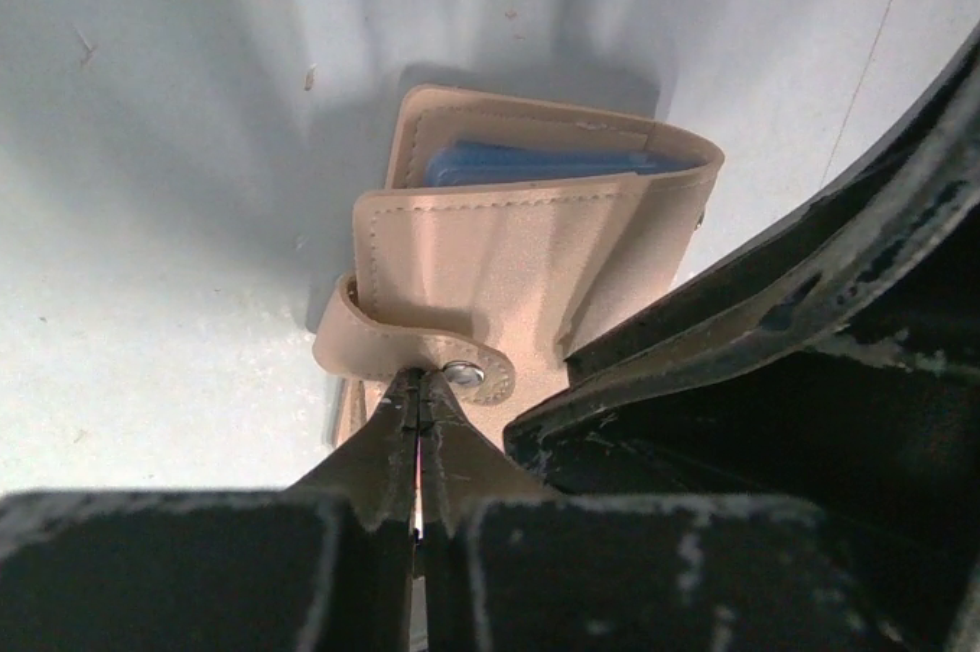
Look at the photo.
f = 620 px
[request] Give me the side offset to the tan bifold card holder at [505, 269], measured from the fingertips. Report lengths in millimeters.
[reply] 19 millimeters right
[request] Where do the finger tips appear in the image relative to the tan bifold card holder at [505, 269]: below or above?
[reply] below
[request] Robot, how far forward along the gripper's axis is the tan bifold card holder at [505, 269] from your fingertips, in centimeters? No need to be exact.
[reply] 1 centimeter
